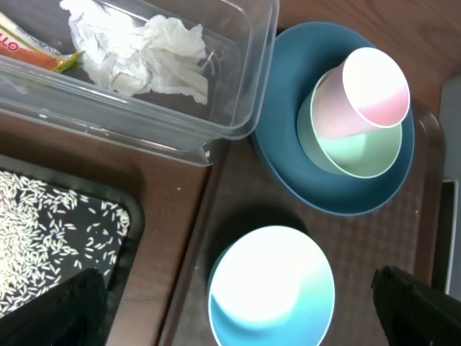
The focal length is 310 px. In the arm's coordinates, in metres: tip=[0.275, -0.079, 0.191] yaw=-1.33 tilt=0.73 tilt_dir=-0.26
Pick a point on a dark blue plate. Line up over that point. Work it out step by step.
Dark blue plate: pixel (288, 114)
Spot straight below the gripper: (147, 245)
Error right in the image ~ 0.140 m
Error up in the image ~ 0.139 m
Image right, in the arm's axes = (cos(yaw), sin(yaw)) = (cos(-1.33), sin(-1.33)) = (0.238, -0.971)
Image up, in the arm's axes = (-sin(yaw), cos(yaw)) = (0.971, 0.238)
Move = error right * image right + error up * image up = 0.140 * (0.238, -0.971) + 0.139 * (0.971, 0.238) = (0.168, -0.103) m
Target = tip + move = (0.275, -0.079) + (0.168, -0.103) = (0.443, -0.182) m
Distance to move = sqrt(0.168**2 + (-0.103)**2) = 0.197 m
Lined up to begin with (within 0.02 m)? 0.197 >= 0.02, so no
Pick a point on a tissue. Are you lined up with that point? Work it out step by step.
Tissue: pixel (144, 53)
Spot straight below the gripper: (147, 245)
Error right in the image ~ -0.016 m
Error up in the image ~ 0.165 m
Image right, in the arm's axes = (cos(yaw), sin(yaw)) = (cos(-1.33), sin(-1.33)) = (0.238, -0.971)
Image up, in the arm's axes = (-sin(yaw), cos(yaw)) = (0.971, 0.238)
Move = error right * image right + error up * image up = -0.016 * (0.238, -0.971) + 0.165 * (0.971, 0.238) = (0.156, 0.055) m
Target = tip + move = (0.275, -0.079) + (0.156, 0.055) = (0.431, -0.024) m
Distance to move = sqrt(0.156**2 + 0.055**2) = 0.165 m
Lined up (within 0.02 m)? 0.165 >= 0.02, so no
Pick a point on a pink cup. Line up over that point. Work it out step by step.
Pink cup: pixel (375, 86)
Spot straight below the gripper: (147, 245)
Error right in the image ~ 0.191 m
Error up in the image ~ 0.151 m
Image right, in the arm's axes = (cos(yaw), sin(yaw)) = (cos(-1.33), sin(-1.33)) = (0.238, -0.971)
Image up, in the arm's axes = (-sin(yaw), cos(yaw)) = (0.971, 0.238)
Move = error right * image right + error up * image up = 0.191 * (0.238, -0.971) + 0.151 * (0.971, 0.238) = (0.192, -0.150) m
Target = tip + move = (0.275, -0.079) + (0.192, -0.150) = (0.467, -0.229) m
Distance to move = sqrt(0.192**2 + (-0.150)**2) = 0.244 m
Lined up to begin with (within 0.02 m)? 0.244 >= 0.02, so no
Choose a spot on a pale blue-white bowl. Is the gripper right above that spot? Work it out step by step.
Pale blue-white bowl: pixel (270, 287)
Spot straight below the gripper: (147, 245)
Error right in the image ~ 0.118 m
Error up in the image ~ -0.042 m
Image right, in the arm's axes = (cos(yaw), sin(yaw)) = (cos(-1.33), sin(-1.33)) = (0.238, -0.971)
Image up, in the arm's axes = (-sin(yaw), cos(yaw)) = (0.971, 0.238)
Move = error right * image right + error up * image up = 0.118 * (0.238, -0.971) + (-0.042) * (0.971, 0.238) = (-0.013, -0.125) m
Target = tip + move = (0.275, -0.079) + (-0.013, -0.125) = (0.262, -0.204) m
Distance to move = sqrt((-0.013)**2 + (-0.125)**2) = 0.126 m
Lined up (within 0.02 m)? 0.126 >= 0.02, so no
